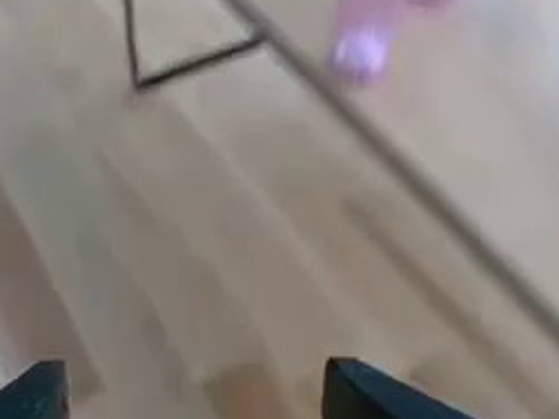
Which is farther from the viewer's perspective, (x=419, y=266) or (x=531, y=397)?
(x=419, y=266)

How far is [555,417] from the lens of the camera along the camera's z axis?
378 millimetres

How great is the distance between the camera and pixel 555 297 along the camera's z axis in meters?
0.241

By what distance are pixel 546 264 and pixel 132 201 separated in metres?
0.262

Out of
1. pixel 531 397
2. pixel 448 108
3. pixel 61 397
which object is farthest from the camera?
pixel 531 397

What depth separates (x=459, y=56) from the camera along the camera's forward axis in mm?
314

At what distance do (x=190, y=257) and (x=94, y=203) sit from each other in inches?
2.87

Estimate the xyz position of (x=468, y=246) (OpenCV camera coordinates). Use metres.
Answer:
(0.062, 0.013, 0.260)

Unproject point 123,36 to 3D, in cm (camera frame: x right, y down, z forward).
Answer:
(-11.9, -13.1, 54.6)

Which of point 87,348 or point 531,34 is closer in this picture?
point 531,34

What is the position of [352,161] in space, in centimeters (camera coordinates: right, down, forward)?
(4.4, -3.0, 48.0)

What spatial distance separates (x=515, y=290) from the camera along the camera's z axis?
0.813ft

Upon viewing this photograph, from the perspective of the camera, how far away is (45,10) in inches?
22.15

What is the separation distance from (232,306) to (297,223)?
0.071m

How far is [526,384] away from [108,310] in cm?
22.0

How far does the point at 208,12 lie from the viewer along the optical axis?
0.570 meters

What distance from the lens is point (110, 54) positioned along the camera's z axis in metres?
0.531

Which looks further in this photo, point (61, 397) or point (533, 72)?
point (533, 72)

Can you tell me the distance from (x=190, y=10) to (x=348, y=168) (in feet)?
0.645

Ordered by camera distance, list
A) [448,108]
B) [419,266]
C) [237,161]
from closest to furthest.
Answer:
[448,108]
[419,266]
[237,161]

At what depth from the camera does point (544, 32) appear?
32.8cm

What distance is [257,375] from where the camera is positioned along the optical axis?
374mm

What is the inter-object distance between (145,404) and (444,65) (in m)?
0.209
